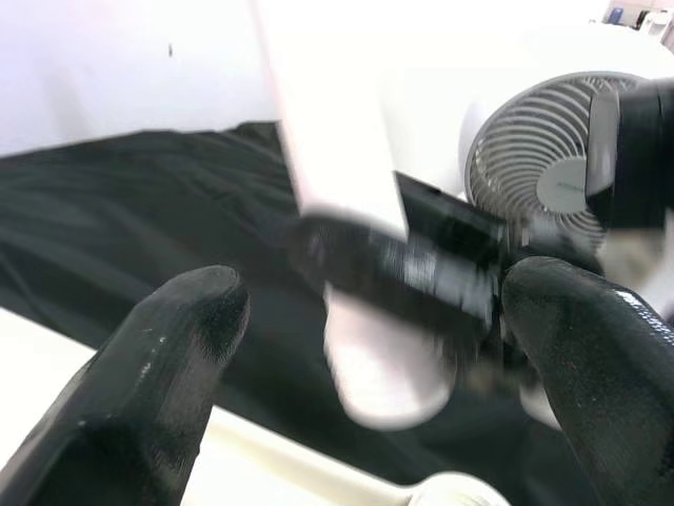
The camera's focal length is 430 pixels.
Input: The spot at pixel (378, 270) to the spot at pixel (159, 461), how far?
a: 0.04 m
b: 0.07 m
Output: b
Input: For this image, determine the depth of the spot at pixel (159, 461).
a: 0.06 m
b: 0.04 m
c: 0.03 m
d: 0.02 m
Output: a
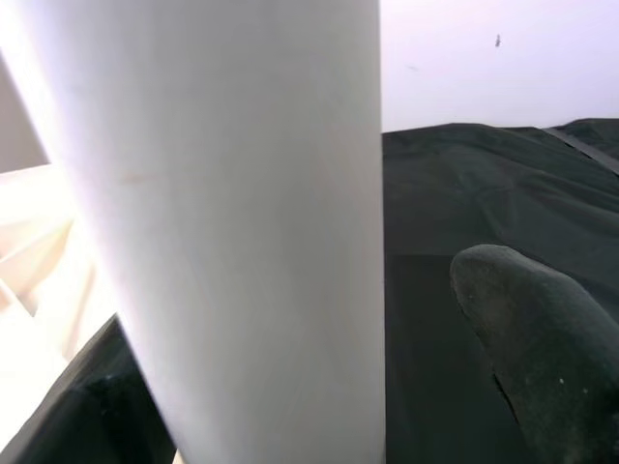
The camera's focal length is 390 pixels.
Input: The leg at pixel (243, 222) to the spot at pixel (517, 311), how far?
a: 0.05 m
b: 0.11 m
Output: a
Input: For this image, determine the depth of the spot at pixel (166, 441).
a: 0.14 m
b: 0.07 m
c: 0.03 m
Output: b
